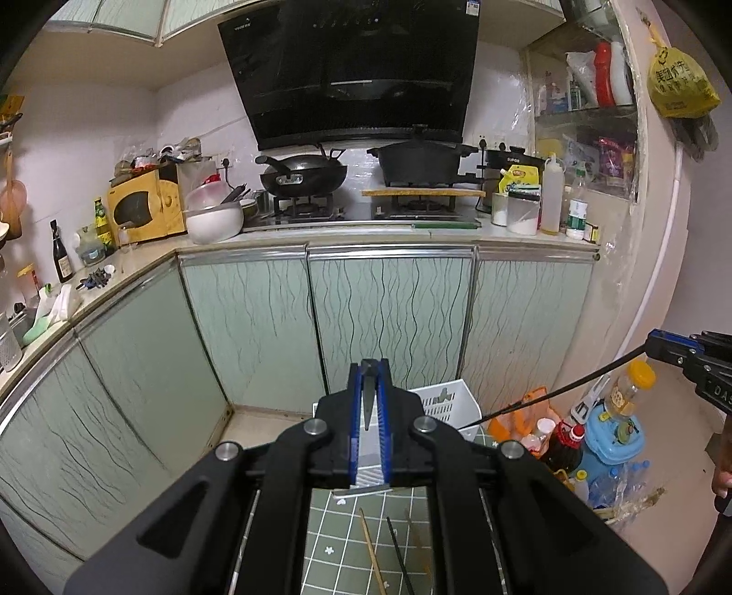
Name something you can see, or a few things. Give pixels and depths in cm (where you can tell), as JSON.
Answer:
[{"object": "wok", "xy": [304, 176], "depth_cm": 81.4}, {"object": "blue toy", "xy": [613, 440]}, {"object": "black pot", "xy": [421, 160], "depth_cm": 81.2}]

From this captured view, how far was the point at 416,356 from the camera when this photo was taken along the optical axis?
2.862 ft

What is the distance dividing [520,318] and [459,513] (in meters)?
0.856

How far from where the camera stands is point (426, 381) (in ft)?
3.021

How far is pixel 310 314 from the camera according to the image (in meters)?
0.824

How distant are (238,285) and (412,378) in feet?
2.092

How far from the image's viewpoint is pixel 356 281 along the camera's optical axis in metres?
0.767

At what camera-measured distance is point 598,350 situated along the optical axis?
66.7 centimetres

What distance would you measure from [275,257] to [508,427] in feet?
2.871

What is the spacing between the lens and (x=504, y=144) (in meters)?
0.997

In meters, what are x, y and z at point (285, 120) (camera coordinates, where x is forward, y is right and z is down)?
(0.959, -0.338, -0.772)

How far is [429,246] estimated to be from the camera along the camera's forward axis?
706mm

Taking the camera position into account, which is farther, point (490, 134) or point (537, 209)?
point (490, 134)

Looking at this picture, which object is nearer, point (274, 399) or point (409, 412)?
point (409, 412)

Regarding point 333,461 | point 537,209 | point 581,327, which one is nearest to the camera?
point 333,461

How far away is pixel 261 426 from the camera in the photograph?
3.483ft

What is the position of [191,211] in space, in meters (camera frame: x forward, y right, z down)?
(0.681, -0.513, -0.275)

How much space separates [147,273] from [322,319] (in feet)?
1.826
